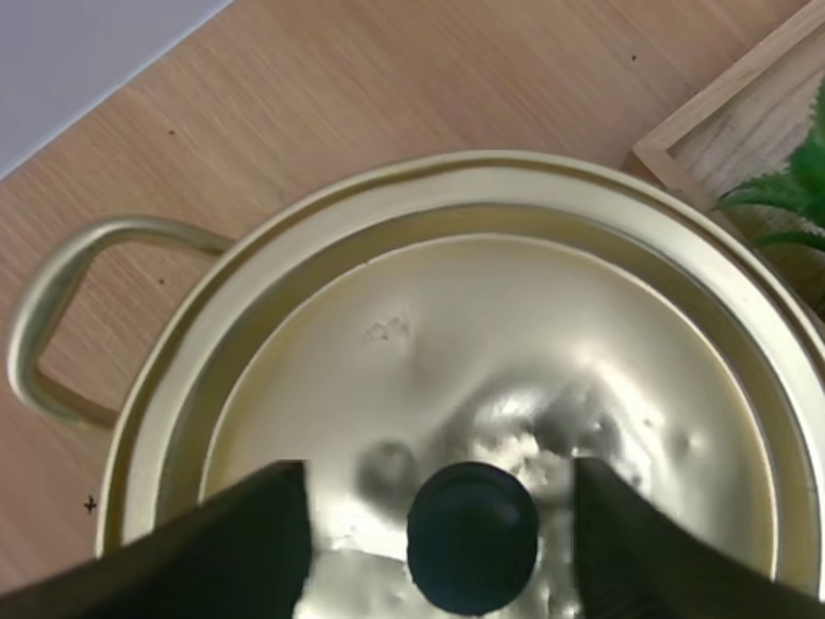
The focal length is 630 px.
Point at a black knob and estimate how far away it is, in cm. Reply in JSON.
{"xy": [472, 523], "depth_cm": 11.3}
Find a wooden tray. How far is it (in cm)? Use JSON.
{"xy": [738, 129], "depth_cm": 21.7}
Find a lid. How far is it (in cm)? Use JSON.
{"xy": [519, 313], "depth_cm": 14.6}
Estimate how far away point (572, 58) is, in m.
0.231
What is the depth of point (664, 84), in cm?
22.9
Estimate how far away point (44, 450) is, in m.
0.214
